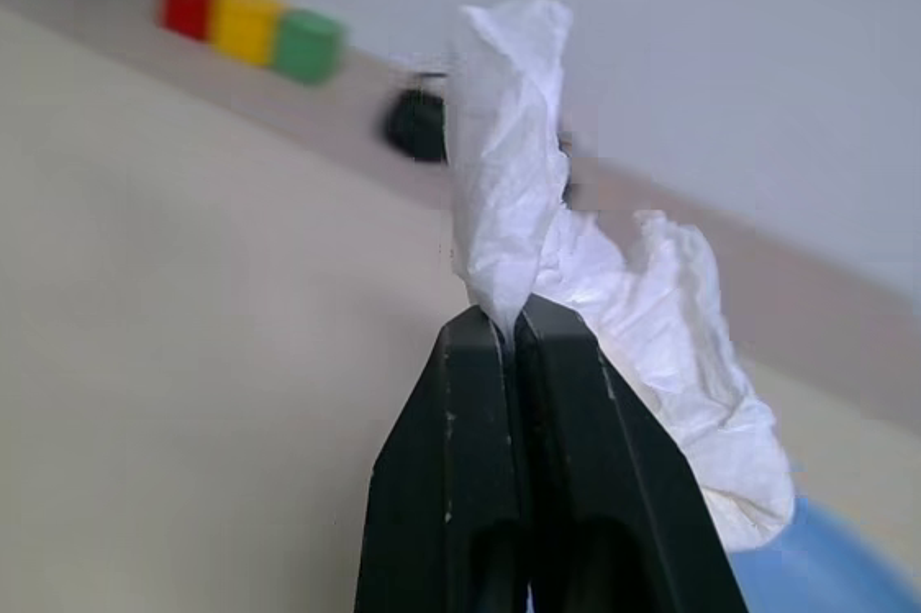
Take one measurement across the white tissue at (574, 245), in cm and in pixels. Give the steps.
Real span ≈ 10.7 cm
Edges: (453, 43), (755, 546)
Span in pixels = √((755 - 453)² + (546 - 43)²) = 587 px
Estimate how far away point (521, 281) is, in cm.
9.1
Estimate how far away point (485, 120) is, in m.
0.101
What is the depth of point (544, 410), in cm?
6.8
